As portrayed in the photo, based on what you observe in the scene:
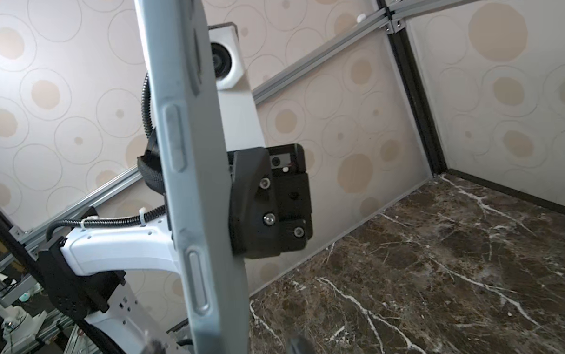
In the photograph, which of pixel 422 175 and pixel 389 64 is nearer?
pixel 389 64

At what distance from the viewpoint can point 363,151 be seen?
903mm

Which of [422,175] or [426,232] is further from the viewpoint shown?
[422,175]

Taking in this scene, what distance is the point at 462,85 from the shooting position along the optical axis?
2.531 feet

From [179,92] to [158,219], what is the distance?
1.072 feet

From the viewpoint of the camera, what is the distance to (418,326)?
60.4 cm

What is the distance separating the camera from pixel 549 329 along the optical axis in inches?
21.00

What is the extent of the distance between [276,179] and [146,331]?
39.3 centimetres

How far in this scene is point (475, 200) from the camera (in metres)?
0.794

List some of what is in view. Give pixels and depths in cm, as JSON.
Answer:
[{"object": "case", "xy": [190, 188], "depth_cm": 8.7}]

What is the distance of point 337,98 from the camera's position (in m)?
0.835

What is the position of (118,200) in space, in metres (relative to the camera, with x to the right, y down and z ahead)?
(-0.401, 0.054, 0.703)

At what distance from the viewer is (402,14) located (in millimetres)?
772

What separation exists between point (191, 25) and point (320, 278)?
2.489 feet

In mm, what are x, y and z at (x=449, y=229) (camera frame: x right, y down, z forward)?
(350, 106, 756)

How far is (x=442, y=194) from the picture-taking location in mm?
856

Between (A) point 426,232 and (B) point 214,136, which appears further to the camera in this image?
(A) point 426,232

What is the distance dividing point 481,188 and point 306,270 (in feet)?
1.446
